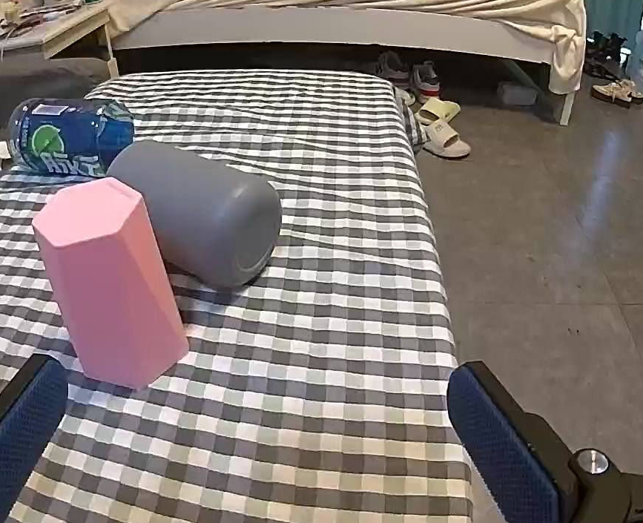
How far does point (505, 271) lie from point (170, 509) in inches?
39.62

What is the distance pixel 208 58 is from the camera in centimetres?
182.3

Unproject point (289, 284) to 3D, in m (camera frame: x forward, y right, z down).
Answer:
(0.286, -0.020, 0.014)

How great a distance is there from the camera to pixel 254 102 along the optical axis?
0.493m

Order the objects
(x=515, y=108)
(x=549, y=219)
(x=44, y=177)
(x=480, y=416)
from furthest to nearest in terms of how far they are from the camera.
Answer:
1. (x=515, y=108)
2. (x=549, y=219)
3. (x=44, y=177)
4. (x=480, y=416)

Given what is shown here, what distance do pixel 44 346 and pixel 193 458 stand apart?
120 millimetres

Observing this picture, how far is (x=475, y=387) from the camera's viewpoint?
0.096m

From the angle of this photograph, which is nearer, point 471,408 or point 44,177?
point 471,408

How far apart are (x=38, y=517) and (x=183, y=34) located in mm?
1684

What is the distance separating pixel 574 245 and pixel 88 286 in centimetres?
122.8

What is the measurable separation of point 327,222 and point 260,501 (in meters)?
0.203

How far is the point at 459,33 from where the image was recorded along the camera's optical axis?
4.772 ft

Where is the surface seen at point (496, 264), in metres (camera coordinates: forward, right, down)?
(1.057, 0.427, 0.012)

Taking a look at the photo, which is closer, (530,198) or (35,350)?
(35,350)

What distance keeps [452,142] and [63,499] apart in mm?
1460

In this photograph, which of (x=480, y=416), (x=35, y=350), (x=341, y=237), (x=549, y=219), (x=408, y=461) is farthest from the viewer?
(x=549, y=219)

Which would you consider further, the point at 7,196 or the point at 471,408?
the point at 7,196

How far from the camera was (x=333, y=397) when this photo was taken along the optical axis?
0.746 feet

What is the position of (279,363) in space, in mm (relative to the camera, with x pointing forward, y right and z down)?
(241, -21, 55)

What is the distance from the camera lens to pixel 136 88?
20.77 inches

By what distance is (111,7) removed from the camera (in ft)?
4.535

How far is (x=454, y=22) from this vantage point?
4.676ft

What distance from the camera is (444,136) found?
1.424m
